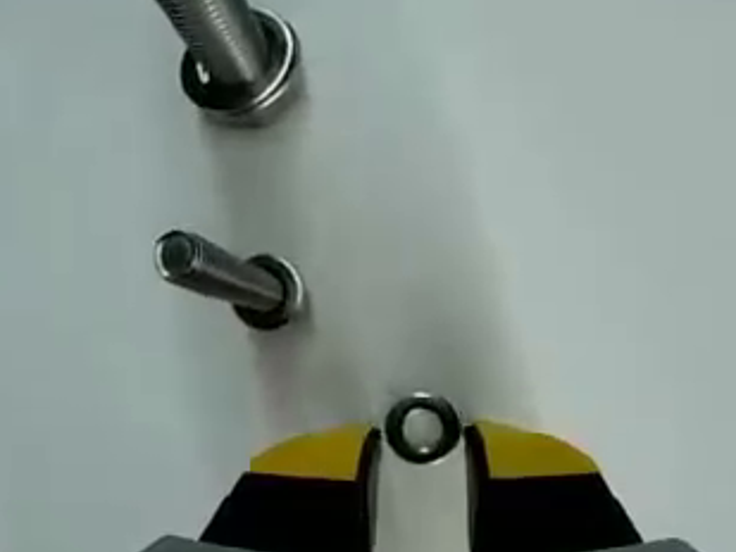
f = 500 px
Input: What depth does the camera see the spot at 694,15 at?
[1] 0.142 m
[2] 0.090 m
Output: 1
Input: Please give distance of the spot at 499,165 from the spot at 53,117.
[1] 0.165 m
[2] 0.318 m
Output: 1
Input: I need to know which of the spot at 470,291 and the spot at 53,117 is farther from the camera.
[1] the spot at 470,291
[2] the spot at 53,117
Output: 2
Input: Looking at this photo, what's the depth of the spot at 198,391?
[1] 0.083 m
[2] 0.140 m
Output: 2
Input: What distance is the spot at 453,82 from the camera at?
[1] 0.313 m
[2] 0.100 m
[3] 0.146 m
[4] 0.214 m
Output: 3
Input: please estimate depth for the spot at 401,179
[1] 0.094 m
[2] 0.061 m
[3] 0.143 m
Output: 3
